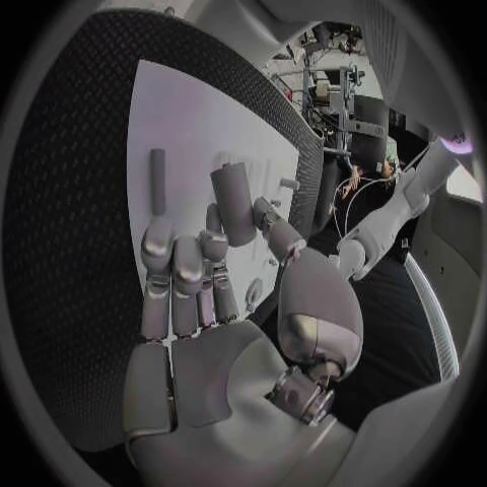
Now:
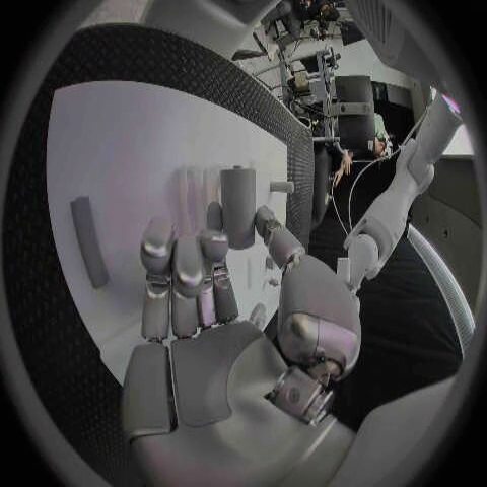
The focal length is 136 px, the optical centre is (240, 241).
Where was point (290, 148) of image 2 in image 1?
[301, 153]
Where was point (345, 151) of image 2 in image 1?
[354, 167]
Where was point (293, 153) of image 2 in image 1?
[303, 158]
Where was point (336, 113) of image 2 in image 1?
[351, 129]
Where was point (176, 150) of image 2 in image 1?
[220, 138]
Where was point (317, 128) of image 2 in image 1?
[331, 139]
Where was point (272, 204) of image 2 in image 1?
[280, 196]
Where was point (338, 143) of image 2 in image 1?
[348, 158]
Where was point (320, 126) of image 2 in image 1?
[334, 138]
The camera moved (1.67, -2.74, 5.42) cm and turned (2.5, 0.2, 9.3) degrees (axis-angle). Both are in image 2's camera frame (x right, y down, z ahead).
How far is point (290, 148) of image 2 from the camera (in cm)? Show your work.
Same point in image 1: (301, 153)
Lens distortion: too large to triangulate
Estimated depth ≈ 31.3 cm
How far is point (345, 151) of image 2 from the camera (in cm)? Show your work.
Same point in image 1: (354, 167)
Lens distortion: too large to triangulate
Estimated depth ≈ 81.1 cm
